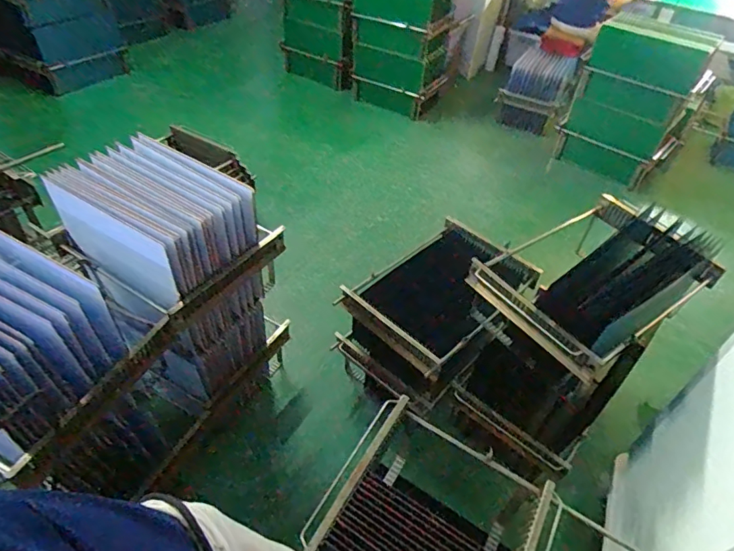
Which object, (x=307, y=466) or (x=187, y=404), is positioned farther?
(x=307, y=466)

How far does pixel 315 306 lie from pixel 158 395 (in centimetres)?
80.5

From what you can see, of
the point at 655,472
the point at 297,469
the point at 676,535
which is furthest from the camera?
the point at 297,469

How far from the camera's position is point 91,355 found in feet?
3.755

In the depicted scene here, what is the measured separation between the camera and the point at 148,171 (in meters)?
1.265

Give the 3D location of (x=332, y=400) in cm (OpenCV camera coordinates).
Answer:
(-12.6, 46.3, 177.9)

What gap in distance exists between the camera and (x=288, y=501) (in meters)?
1.592

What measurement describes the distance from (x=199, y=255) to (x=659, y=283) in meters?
1.150

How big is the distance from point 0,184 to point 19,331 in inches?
24.18

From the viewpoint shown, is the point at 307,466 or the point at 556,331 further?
the point at 307,466

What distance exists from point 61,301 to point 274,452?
88.9 cm

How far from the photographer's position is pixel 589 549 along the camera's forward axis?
1.454m

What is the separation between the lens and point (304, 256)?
226.2 cm

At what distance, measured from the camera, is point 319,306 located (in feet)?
6.711

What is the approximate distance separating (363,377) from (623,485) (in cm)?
90.3

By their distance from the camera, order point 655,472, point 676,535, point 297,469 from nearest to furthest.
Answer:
point 676,535 < point 655,472 < point 297,469

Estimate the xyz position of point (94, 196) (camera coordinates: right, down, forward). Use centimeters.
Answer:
(-70.2, -20.4, 123.6)

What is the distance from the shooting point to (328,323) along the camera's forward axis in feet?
6.496

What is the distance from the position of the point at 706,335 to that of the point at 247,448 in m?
1.884

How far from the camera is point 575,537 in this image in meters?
1.486

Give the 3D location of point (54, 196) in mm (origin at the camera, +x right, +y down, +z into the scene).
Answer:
(-814, -207, 1253)

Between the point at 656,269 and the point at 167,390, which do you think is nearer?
the point at 656,269

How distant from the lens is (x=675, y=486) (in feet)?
3.903
